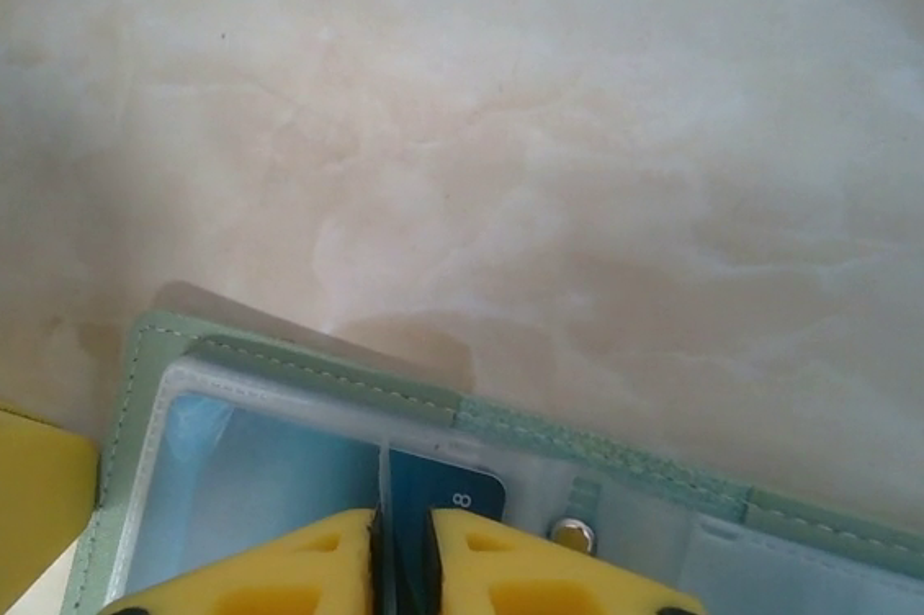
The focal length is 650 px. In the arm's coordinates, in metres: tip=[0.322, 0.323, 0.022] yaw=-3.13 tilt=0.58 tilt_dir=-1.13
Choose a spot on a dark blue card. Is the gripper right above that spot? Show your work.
Dark blue card: pixel (450, 484)
Where the gripper would land: (408, 537)
Error right in the picture ≈ 0.006 m
Error up in the picture ≈ 0.007 m
Picture right, in the arm's axes = (cos(yaw), sin(yaw)) = (cos(-3.13), sin(-3.13)) = (-1.000, -0.012)
Picture up, in the arm's axes = (-sin(yaw), cos(yaw)) = (0.012, -1.000)
Move = error right * picture right + error up * picture up = 0.006 * (-1.000, -0.012) + 0.007 * (0.012, -1.000) = (-0.006, -0.007) m
Goal = tip + move = (0.322, 0.323) + (-0.006, -0.007) = (0.316, 0.316) m
Length of the move = sqrt((-0.006)^2 + (-0.007)^2) = 0.009 m
Lined up (within 0.02 m)? 0.009 < 0.02, so yes
